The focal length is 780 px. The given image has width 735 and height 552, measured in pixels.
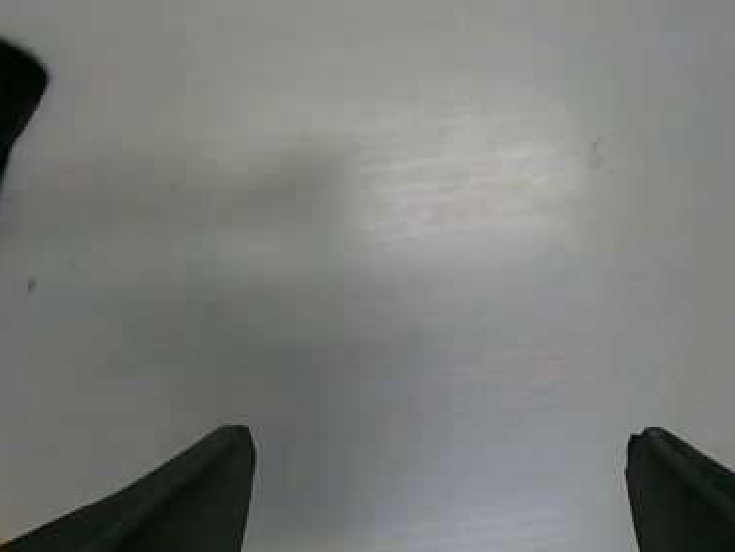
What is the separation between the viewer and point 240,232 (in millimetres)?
275

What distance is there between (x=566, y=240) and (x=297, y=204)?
0.098 meters

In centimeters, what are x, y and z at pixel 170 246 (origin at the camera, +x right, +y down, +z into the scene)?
(-6.6, -1.0, 27.4)

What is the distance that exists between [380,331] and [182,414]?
0.075m

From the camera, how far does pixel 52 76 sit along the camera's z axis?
267 mm

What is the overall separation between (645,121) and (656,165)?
17mm

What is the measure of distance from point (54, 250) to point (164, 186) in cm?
4.2

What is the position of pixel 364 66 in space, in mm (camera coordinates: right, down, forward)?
(0, -72, 274)

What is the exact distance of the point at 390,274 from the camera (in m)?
0.280

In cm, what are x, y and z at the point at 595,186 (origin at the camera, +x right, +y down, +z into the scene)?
(8.4, -3.3, 28.3)

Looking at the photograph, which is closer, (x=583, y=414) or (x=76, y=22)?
(x=76, y=22)

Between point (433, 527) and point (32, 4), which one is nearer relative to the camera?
point (32, 4)

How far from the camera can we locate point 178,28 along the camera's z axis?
0.881ft

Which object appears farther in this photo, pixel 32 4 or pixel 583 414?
pixel 583 414

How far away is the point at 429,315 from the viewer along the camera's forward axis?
11.13 inches

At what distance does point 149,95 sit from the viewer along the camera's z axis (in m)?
0.270

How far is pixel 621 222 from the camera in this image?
28.5 cm

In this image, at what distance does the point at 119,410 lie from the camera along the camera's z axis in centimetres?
27.7

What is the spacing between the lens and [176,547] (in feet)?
0.350

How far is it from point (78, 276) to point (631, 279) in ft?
0.647

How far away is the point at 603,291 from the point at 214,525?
20.2 cm
